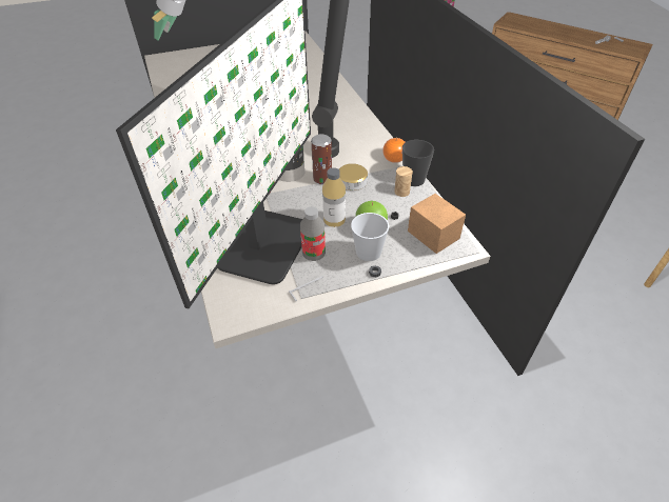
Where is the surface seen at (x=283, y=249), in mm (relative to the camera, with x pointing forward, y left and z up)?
(1166, 121, 3)

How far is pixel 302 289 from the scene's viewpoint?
1093 millimetres

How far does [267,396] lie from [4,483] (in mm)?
839

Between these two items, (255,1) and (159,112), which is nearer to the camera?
(159,112)

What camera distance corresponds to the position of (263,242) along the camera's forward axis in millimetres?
1184

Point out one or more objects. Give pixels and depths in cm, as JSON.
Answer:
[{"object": "box", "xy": [435, 222], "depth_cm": 112.0}, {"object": "cylinder", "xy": [402, 181], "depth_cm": 127.4}, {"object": "cup", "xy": [369, 228], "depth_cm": 116.2}, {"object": "bottle", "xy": [334, 199], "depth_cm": 116.7}]

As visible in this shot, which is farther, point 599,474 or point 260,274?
point 599,474

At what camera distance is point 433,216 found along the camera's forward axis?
1.135 m

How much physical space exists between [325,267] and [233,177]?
32.0cm

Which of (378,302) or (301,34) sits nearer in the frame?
(301,34)

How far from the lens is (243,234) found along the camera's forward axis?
120.5 centimetres

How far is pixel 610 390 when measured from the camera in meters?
1.728

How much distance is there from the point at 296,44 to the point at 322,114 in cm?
28.1

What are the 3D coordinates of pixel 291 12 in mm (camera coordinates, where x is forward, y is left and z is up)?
(1006, 90, 495)

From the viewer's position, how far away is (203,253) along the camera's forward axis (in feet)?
2.953

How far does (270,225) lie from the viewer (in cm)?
122.5

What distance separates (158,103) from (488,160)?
3.885 feet

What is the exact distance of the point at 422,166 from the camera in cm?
128.4
